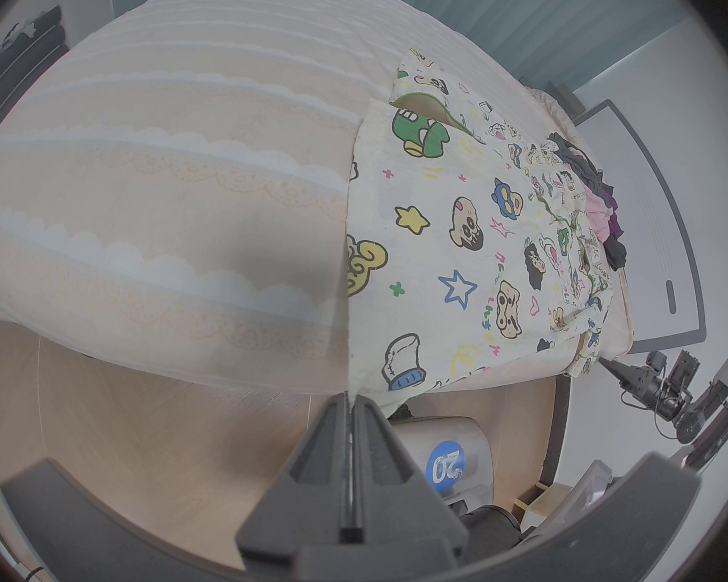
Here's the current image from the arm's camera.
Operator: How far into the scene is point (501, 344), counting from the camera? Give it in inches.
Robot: 6.0 inches from the camera.
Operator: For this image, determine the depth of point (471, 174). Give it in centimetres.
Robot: Around 17.1 centimetres.
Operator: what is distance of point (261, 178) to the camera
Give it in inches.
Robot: Estimated at 4.3 inches.
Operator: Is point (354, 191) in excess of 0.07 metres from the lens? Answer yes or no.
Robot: Yes.
